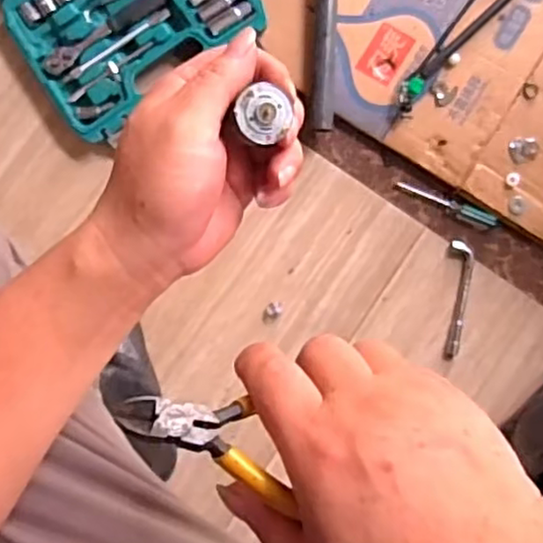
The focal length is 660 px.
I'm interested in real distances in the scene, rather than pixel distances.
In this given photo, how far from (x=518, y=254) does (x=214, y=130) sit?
20.64 inches

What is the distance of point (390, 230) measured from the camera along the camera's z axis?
731mm

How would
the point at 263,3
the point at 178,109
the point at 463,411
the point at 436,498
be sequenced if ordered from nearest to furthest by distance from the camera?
the point at 436,498 → the point at 463,411 → the point at 178,109 → the point at 263,3

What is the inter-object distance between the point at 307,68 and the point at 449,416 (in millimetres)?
529

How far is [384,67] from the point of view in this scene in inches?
28.12

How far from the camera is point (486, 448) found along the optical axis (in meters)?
0.256

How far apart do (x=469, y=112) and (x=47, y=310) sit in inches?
21.52

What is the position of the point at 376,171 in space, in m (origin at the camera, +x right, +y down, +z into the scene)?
(0.117, -0.114, 0.732)

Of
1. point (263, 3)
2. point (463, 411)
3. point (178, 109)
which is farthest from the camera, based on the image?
point (263, 3)

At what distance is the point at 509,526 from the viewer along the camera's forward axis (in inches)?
9.35

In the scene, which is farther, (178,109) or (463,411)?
(178,109)

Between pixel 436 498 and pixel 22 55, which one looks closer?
pixel 436 498

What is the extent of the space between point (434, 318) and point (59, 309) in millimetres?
509

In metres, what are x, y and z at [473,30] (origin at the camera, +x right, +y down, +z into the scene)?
(0.223, -0.266, 0.697)

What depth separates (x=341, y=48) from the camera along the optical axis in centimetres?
71.1

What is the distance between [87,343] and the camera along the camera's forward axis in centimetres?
32.1

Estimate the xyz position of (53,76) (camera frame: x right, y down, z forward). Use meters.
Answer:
(-0.240, -0.216, 0.715)

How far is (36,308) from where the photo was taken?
0.302m

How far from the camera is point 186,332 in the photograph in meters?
0.747

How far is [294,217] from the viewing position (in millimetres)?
734

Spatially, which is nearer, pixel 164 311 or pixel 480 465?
pixel 480 465

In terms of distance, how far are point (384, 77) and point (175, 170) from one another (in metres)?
0.489

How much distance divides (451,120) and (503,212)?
0.116 m
